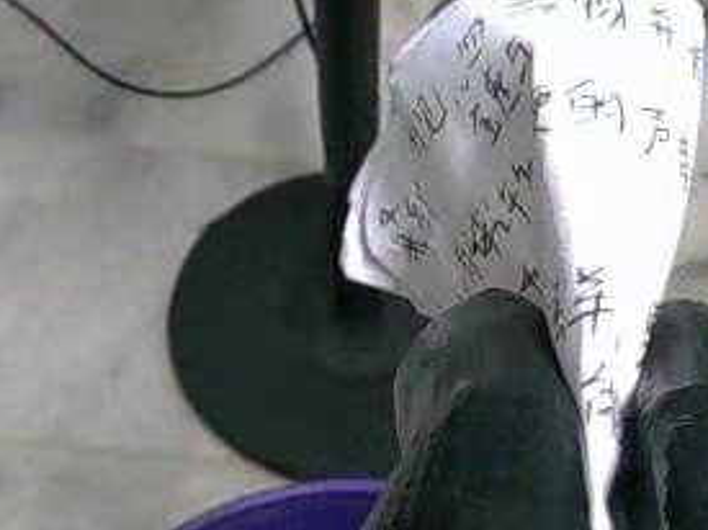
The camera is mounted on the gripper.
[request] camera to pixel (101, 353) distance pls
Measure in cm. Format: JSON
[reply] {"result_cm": 81.7}
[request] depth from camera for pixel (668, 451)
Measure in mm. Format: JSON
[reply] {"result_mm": 67}
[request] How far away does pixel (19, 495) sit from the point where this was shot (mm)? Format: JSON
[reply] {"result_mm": 756}
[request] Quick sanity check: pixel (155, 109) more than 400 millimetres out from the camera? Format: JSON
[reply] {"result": true}
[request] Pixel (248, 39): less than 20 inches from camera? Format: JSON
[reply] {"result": false}
